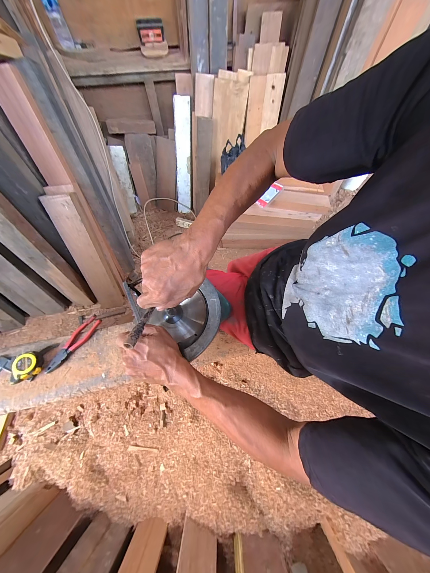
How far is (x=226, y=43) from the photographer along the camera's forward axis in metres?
1.09

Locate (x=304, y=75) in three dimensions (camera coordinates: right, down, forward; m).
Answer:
(0.486, -1.145, 1.018)

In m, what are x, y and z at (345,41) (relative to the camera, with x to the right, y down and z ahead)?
(0.621, -1.166, 0.895)

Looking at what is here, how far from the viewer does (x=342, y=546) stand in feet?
1.62

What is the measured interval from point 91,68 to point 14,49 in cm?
40.7

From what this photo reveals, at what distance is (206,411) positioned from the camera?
310 millimetres

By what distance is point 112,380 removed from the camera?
54.5 centimetres

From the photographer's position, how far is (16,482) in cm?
71.4

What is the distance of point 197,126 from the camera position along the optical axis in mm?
1117

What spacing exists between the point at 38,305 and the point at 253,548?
1.42 meters

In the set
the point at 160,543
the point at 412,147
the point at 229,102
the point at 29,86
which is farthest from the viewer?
the point at 229,102

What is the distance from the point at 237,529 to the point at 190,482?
7.05 inches

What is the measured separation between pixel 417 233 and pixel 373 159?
0.10m

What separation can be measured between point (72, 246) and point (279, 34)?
1.80 metres

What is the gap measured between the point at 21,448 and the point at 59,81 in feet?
5.39

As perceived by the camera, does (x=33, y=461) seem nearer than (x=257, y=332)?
No

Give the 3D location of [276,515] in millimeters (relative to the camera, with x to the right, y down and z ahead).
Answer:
(183, 679, 556)

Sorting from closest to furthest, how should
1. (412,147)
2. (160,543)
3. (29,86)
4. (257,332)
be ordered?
1. (412,147)
2. (257,332)
3. (160,543)
4. (29,86)

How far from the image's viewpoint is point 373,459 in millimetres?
190

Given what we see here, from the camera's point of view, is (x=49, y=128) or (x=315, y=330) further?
(x=49, y=128)

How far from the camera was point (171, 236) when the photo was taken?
146.3 cm

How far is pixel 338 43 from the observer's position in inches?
36.55

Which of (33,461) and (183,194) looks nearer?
(33,461)
